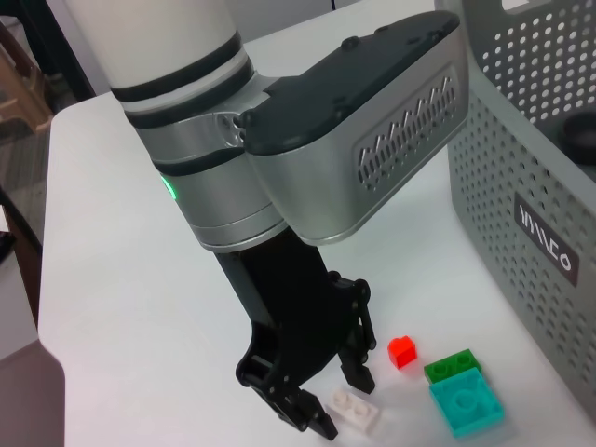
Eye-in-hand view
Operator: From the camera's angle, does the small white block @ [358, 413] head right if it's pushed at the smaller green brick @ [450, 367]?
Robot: yes
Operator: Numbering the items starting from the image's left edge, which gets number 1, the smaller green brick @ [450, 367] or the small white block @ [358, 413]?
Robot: the small white block
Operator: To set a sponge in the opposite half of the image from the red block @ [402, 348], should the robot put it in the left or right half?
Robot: left
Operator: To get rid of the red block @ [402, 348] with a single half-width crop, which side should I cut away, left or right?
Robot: right
